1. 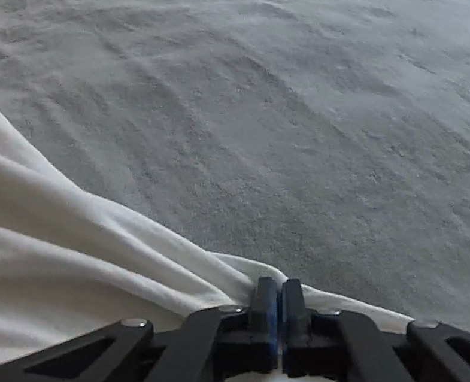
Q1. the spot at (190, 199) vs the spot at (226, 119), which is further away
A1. The spot at (226, 119)

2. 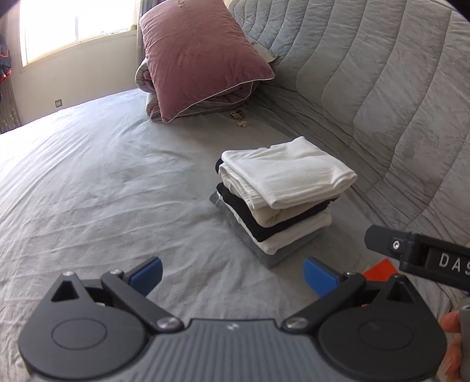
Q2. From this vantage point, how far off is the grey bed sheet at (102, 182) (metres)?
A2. Approximately 0.532 metres

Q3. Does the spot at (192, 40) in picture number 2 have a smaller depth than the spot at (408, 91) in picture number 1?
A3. No

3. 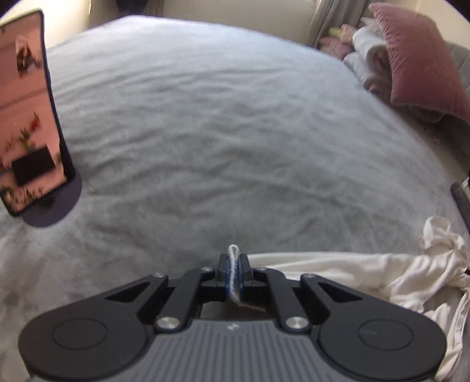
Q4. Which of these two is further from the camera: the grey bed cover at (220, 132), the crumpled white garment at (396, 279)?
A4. The grey bed cover

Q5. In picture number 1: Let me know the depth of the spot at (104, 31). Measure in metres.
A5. Approximately 0.251 metres

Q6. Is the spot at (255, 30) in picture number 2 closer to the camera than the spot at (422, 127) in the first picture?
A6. No

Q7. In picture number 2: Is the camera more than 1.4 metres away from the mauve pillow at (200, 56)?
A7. No

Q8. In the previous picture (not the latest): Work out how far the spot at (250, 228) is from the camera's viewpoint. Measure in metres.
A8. Approximately 0.353 metres

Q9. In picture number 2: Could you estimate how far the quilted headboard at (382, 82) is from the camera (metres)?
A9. Approximately 0.404 metres

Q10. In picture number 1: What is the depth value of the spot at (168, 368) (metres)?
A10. Approximately 0.072 metres

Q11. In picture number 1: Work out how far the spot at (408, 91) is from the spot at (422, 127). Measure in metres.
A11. Approximately 0.034 metres

